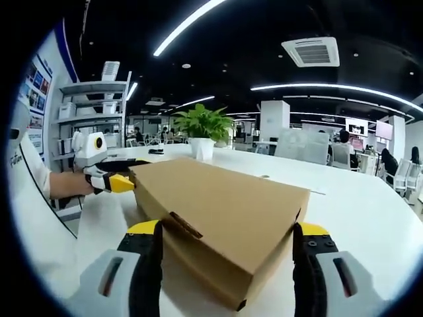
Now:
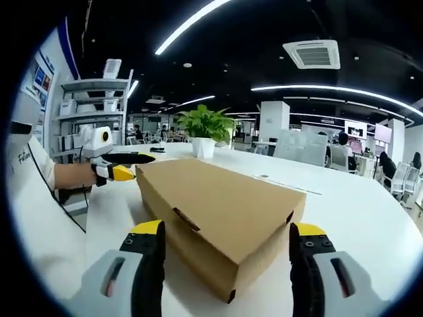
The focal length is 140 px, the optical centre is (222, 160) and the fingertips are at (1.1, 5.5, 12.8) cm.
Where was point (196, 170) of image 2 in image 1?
[195, 171]
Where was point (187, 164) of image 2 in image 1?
[185, 164]
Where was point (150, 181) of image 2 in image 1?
[144, 184]
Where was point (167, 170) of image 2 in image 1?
[164, 171]
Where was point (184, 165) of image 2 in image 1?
[182, 166]
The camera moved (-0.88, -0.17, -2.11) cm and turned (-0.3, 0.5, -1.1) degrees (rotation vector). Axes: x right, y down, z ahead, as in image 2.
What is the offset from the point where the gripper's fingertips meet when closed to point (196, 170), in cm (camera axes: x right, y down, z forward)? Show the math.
Same point in image 1: (195, 171)
Lens distortion: small
Without the rotation = (195, 171) rotated by (0.3, -0.5, 1.1) degrees = (194, 170)
Shift in x = 194 − 196 = -2 px, too small to triangulate
Depth ≈ 21.8 cm
Right of the camera = (x − centre x) × depth / focal length = (196 − 222) × 21.8 / 140 = -4.0 cm
Down from the camera = (y − centre y) × depth / focal length = (170 − 160) × 21.8 / 140 = 1.6 cm
Offset = (right, down, depth) − fingertips = (-4.0, 1.6, 21.8) − (1.1, 5.5, 12.8) = (-5.1, -3.9, 9.0) cm
Would closing now pinch that exact spot? no
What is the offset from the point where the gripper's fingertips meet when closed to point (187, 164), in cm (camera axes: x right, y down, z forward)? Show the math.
Same point in image 1: (185, 164)
Lens distortion: small
Without the rotation = (185, 164) rotated by (0.3, -0.5, 1.1) degrees = (184, 163)
Shift in x = 184 − 187 = -3 px, too small to triangulate
Depth ≈ 25.3 cm
Right of the camera ≈ -6.6 cm
Down from the camera ≈ 0.6 cm
Offset = (right, down, depth) − fingertips = (-6.6, 0.6, 25.3) − (1.1, 5.5, 12.8) = (-7.7, -4.9, 12.5) cm
Would closing now pinch that exact spot? no
